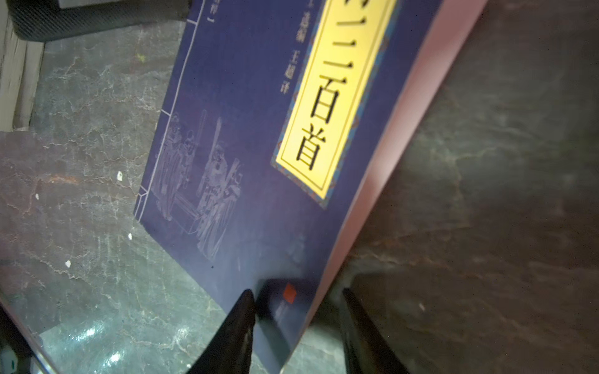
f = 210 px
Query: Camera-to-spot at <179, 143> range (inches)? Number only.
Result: 5.0
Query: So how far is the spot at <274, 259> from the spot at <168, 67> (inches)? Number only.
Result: 5.2
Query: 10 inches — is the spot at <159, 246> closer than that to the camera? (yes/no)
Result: yes
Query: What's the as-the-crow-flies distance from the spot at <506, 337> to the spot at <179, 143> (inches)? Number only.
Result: 6.8
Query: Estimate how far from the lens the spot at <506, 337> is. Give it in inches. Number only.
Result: 3.1
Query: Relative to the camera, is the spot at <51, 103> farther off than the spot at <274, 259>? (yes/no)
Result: yes
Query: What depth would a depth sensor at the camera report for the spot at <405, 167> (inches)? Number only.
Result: 3.5
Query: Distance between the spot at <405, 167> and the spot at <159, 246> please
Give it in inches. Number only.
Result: 6.4
